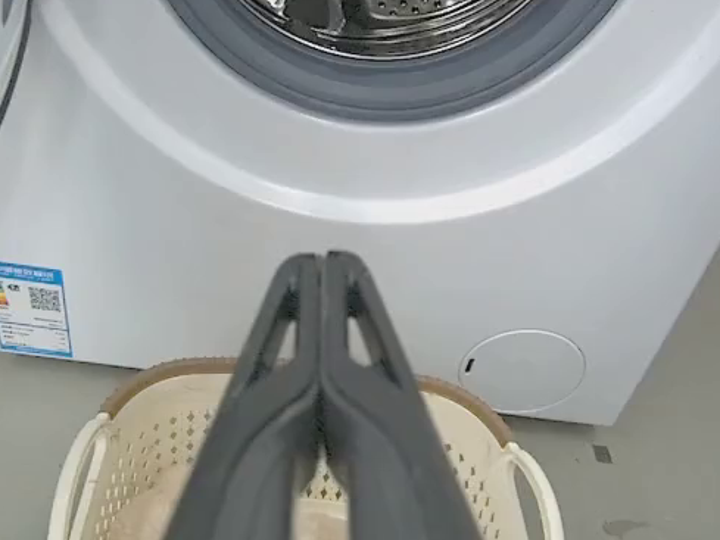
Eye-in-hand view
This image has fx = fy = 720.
Question: Which is farther away in this picture, the surface at (131, 80) or the surface at (75, 296)?
Answer: the surface at (75, 296)

Question: Which is farther away in this picture, the surface at (607, 21) or the surface at (117, 293)?
Answer: the surface at (117, 293)

Question: i need the depth for the surface at (22, 330)
Round it. Say it as you would aloud.
Answer: sixty-five centimetres

Question: In the actual world, the surface at (75, 296) is how far from the surface at (184, 258)? Round it. Say it as you would aloud.
Answer: eleven centimetres

Question: Tell me if the surface at (184, 258) is beyond 90 centimetres from the camera.
Answer: no

